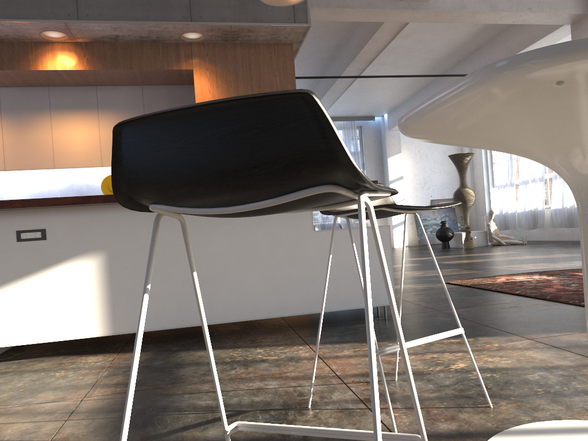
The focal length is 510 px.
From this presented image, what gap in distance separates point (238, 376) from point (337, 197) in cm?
183

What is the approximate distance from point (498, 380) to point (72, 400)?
180 centimetres

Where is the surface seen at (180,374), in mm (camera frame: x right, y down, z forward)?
(-662, 702, 2494)

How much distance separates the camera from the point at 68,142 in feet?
18.2

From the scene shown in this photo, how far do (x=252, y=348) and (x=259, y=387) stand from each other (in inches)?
30.6

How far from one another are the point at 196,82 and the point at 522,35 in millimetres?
6053

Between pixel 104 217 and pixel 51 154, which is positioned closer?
pixel 104 217

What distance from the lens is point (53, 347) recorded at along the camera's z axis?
3432mm

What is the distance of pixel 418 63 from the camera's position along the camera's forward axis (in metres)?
10.5

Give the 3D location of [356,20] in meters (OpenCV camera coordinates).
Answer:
(0.53, -2.75, 6.62)

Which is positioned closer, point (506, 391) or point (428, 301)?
point (506, 391)

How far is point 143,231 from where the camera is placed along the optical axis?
125 inches

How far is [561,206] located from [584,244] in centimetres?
1163

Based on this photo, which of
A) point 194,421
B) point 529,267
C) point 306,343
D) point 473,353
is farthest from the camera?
point 529,267

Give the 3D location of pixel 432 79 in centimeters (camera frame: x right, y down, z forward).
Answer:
(271, -352, 1177)

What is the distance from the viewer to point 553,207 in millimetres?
11988

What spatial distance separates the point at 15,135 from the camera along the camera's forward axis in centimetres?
545

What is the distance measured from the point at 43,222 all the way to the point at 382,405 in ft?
7.65

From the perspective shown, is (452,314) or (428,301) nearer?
(452,314)

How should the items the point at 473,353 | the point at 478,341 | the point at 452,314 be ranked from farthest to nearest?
1. the point at 452,314
2. the point at 478,341
3. the point at 473,353

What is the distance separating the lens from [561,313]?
10.9 feet

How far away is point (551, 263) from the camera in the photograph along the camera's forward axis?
6.71 metres

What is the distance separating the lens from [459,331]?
1.79m
